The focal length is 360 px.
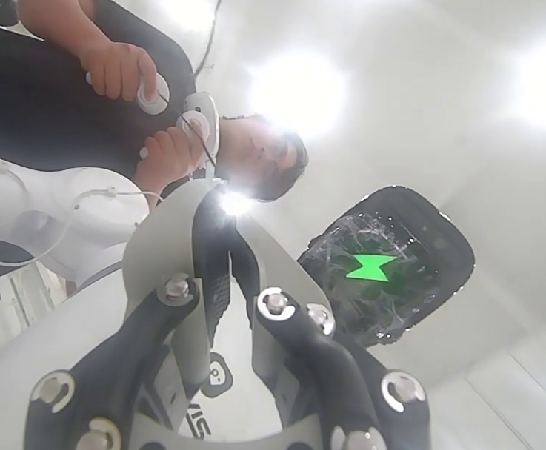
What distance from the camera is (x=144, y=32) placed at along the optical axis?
0.74 meters

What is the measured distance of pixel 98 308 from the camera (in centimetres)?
30.9

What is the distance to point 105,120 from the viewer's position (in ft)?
2.20

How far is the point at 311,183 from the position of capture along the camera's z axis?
14.498 feet

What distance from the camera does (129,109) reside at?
2.248 ft

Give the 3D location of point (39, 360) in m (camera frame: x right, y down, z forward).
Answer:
(-0.187, 0.111, 0.265)

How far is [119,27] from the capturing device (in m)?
0.72

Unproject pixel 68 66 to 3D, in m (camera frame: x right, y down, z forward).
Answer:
(-0.401, -0.312, 0.642)

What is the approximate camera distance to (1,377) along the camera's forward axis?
0.834 ft

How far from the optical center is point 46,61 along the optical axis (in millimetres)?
625

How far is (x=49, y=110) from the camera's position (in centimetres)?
62.1

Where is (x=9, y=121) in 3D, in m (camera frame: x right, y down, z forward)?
(-0.488, -0.193, 0.591)

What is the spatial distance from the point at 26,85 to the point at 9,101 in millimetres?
43
